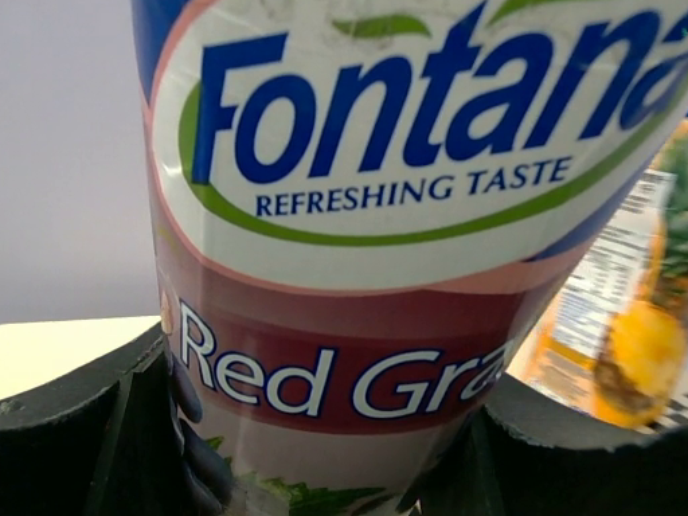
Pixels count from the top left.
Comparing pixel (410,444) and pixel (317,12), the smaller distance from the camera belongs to pixel (317,12).
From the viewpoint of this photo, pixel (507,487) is 6.1cm away.
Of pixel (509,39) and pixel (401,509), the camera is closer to pixel (509,39).
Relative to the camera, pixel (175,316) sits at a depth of 7.3cm.
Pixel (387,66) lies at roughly 4.5cm from the camera.
